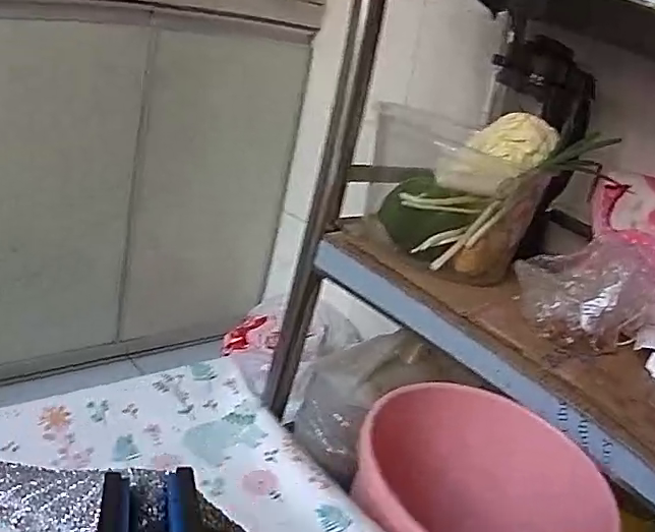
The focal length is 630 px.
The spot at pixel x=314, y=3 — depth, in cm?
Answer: ~121.3 centimeters.
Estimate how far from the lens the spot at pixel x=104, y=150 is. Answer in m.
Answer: ~1.014 meters.
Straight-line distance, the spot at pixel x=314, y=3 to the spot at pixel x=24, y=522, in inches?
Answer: ~48.7 inches.
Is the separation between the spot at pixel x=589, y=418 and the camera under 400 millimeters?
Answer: Nope.
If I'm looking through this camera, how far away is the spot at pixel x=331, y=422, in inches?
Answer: ~30.0 inches.
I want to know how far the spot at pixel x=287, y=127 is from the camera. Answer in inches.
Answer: ~51.0 inches.
